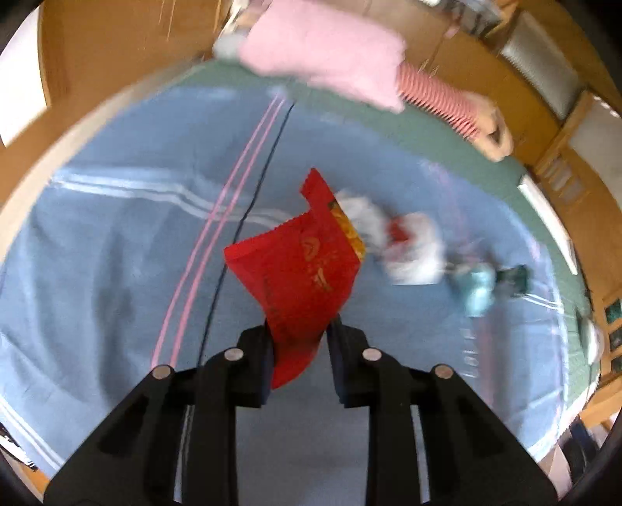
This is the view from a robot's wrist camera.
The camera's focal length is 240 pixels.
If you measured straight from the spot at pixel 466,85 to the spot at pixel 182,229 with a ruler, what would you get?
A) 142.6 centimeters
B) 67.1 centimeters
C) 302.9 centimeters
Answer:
A) 142.6 centimeters
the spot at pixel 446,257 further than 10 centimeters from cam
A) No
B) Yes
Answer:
B) Yes
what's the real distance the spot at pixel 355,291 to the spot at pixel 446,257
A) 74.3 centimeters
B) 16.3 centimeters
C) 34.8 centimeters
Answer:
B) 16.3 centimeters
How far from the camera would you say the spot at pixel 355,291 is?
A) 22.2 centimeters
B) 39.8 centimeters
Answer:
A) 22.2 centimeters
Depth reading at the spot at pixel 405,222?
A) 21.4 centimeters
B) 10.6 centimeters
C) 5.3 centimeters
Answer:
A) 21.4 centimeters
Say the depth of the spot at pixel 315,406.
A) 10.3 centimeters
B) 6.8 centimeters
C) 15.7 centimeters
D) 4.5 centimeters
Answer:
C) 15.7 centimeters
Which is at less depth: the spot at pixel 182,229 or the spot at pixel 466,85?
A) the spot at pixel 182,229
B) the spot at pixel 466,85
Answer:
A) the spot at pixel 182,229
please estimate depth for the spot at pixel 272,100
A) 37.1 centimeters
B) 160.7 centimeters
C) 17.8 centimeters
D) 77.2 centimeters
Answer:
A) 37.1 centimeters
